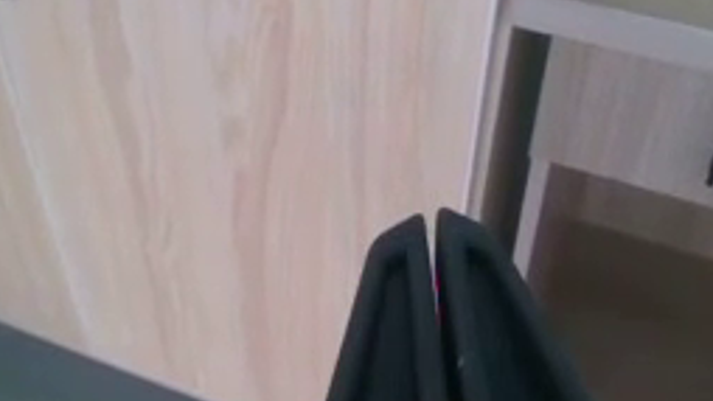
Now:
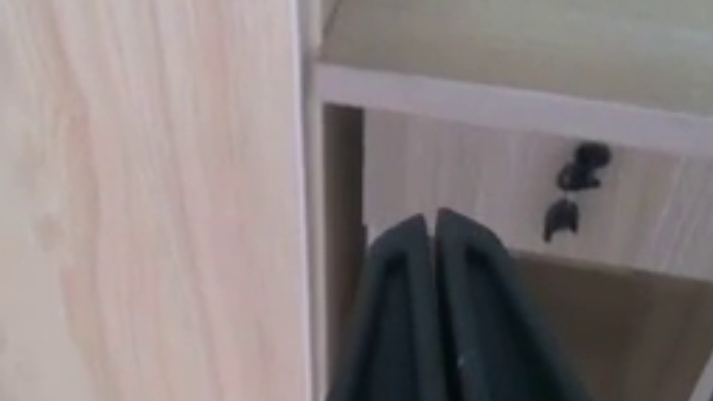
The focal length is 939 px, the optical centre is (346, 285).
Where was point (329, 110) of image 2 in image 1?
[518, 35]
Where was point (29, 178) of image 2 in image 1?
[225, 77]
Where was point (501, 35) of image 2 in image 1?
out of view
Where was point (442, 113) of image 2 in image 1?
[628, 47]
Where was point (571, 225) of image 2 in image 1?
out of view
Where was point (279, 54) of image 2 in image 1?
out of view
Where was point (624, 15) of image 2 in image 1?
out of view
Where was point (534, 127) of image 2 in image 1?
out of view
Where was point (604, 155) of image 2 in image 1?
out of view
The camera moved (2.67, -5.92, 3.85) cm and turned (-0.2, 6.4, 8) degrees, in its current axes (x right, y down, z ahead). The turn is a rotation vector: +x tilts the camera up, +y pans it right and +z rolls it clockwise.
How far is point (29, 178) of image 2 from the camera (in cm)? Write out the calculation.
Match in image 1: (225, 77)
Lens distortion: small
With the camera's turn undone = (225, 77) rotated by (0.2, -6.4, -8) degrees = (88, 96)
Disparity in y = 96 - 178 = -82 px
Pixels from centre = 96 - 285 = -189 px
Depth = (focal length × move down - pixels from centre × move ahead) / disparity = (939 × (-5.92) - (-189) × 3.85) / (-82) = (-5558.88 - (-727.65)) / (-82) = -4831.23 / (-82) = 58.9 cm
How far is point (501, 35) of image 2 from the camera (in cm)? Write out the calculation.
Match in image 1: out of view, so can't triangulate
Estimated depth ≈ 50.8 cm
